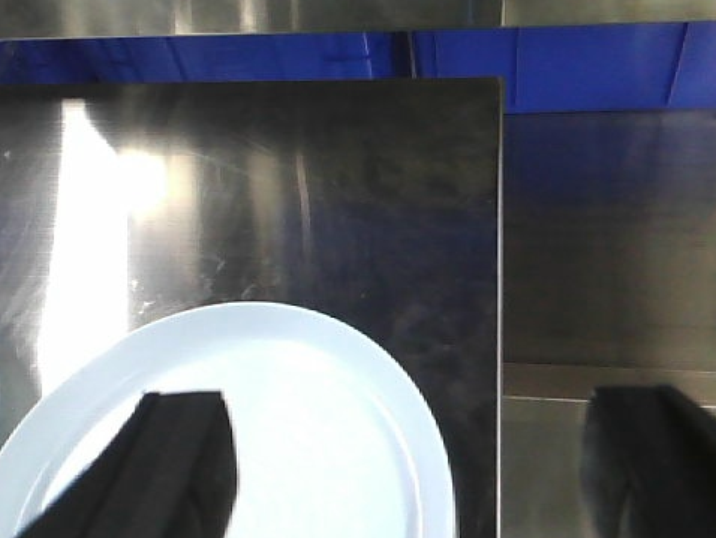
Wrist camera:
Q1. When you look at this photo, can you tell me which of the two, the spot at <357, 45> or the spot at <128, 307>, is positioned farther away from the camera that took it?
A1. spot at <357, 45>

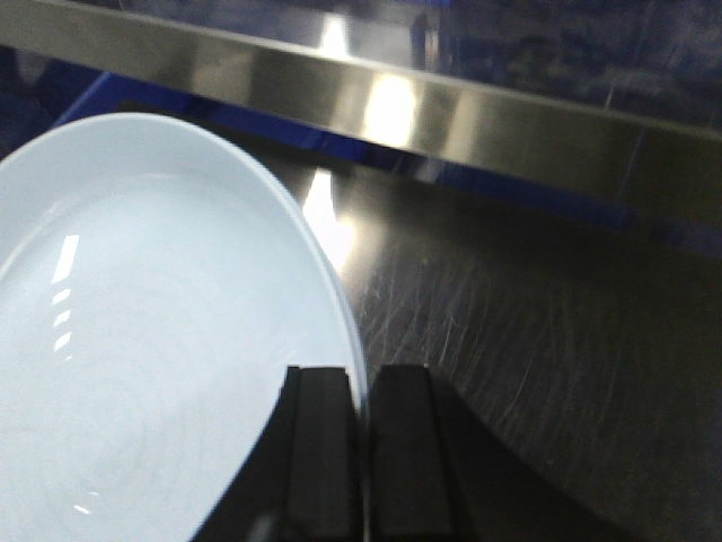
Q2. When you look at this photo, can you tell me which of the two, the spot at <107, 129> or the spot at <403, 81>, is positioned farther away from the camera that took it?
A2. spot at <403, 81>

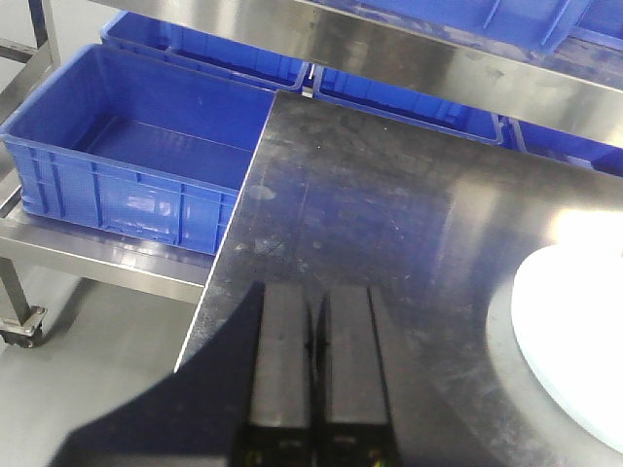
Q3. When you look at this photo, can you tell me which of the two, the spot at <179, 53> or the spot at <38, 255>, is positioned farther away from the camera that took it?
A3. spot at <179, 53>

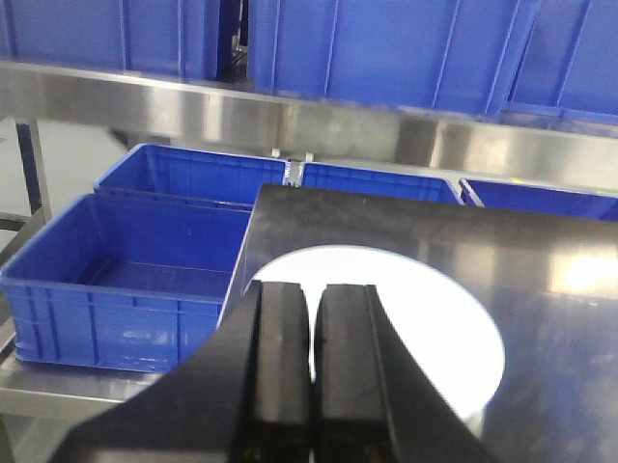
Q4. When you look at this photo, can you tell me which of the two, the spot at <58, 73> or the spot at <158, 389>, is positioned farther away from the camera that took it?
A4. spot at <58, 73>

